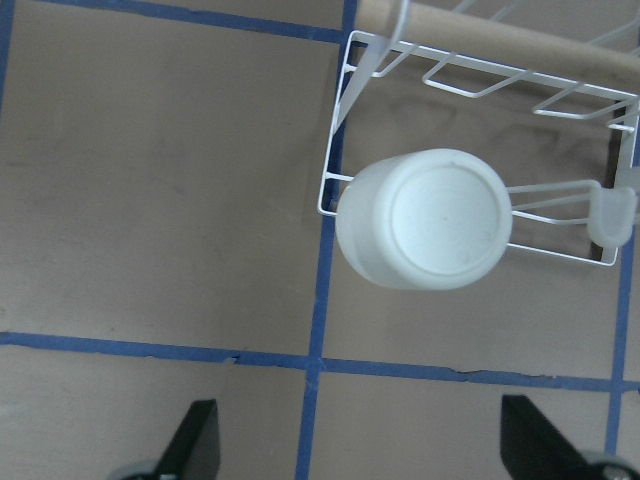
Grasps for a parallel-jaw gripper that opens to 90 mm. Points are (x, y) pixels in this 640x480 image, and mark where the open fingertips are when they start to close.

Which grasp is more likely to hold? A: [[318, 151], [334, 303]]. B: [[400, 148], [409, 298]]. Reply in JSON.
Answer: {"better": "B", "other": "misses"}

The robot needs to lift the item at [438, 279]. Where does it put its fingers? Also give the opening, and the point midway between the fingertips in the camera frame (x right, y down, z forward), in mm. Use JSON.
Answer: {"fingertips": [[405, 137], [425, 307]], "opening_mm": 78, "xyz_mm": [43, -8, 213]}

